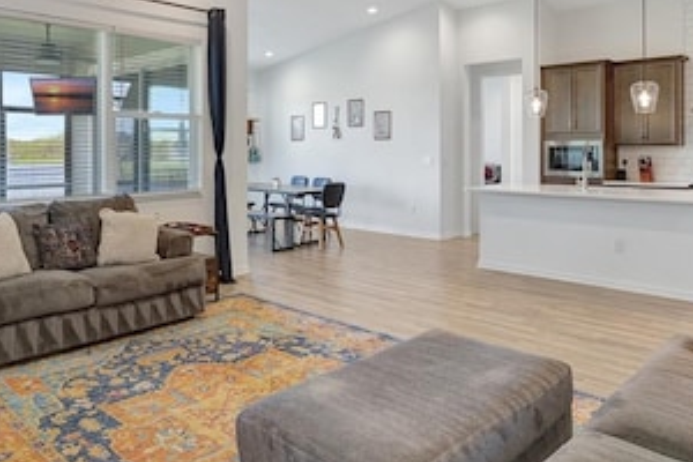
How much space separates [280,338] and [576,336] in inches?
80.0

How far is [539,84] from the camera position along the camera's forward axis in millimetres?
7687

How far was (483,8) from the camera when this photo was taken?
7989mm

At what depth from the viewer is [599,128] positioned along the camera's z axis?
289 inches

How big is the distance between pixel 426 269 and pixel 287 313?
2186 mm

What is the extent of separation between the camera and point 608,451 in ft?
5.60

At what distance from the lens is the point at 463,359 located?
2313mm

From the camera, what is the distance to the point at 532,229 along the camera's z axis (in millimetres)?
6003

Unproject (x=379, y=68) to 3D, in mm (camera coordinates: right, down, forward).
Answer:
(496, -2507, 8640)

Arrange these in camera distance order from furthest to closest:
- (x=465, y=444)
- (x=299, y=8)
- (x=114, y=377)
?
(x=299, y=8) > (x=114, y=377) > (x=465, y=444)

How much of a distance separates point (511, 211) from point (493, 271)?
653mm

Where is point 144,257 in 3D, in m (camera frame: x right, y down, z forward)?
(-1.51, 0.17, 4.36)

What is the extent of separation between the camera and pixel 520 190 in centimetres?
592

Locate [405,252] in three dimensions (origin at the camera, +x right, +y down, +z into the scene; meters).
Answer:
(0.71, 0.22, 7.33)

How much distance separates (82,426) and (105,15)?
11.0ft

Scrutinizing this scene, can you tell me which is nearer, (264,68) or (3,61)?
(3,61)

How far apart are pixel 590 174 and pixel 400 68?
2947 mm

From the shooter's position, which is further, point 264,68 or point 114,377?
point 264,68

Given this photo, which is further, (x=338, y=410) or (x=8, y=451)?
(x=8, y=451)

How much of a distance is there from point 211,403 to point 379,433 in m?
1.56

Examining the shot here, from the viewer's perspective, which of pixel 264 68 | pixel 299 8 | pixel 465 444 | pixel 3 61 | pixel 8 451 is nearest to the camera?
pixel 465 444

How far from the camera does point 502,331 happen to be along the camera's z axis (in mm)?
4349

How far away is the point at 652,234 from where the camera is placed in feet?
17.3
